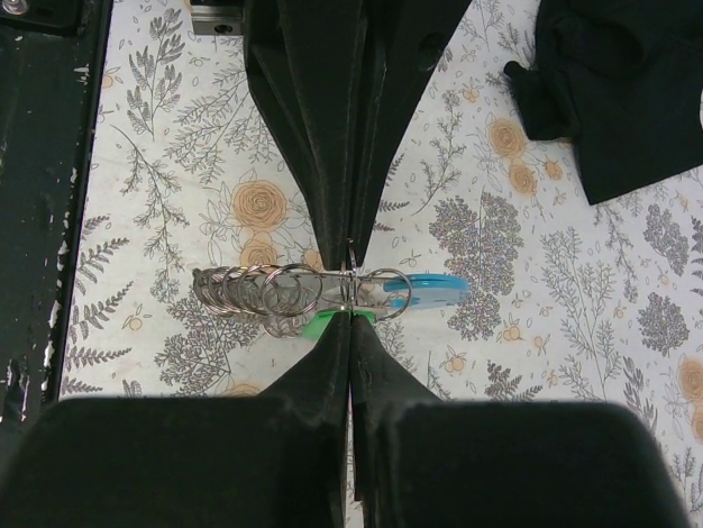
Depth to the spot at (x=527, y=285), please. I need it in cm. 37.2 centimeters.
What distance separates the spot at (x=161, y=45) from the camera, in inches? 12.8 inches.
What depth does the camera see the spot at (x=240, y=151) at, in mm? 325 millimeters.
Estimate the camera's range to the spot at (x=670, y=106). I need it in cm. 44.9 centimeters.
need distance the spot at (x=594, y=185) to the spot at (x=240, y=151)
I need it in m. 0.324 meters.
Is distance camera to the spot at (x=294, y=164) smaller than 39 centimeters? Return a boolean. True
